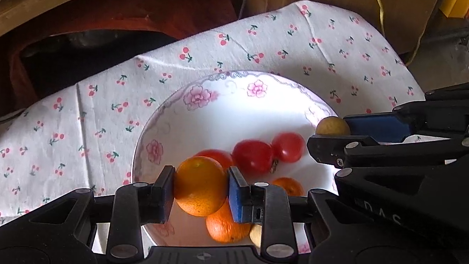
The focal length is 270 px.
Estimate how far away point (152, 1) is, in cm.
30.8
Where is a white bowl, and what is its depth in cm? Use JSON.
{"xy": [222, 110], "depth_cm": 24.8}
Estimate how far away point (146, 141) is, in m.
0.214
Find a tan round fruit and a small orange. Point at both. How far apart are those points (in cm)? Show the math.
Tan round fruit: pixel (331, 125), depth ≈ 15.8 cm
Small orange: pixel (201, 180), depth ≈ 14.1 cm
Gap in the image plane ≈ 8.9 cm
Depth gap = 15.8 - 14.1 = 1.7 cm
Distance = √(gap in the image plane² + depth gap²) = √(8.9² + 1.7²) = 9.1 cm
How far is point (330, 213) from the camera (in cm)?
7.7
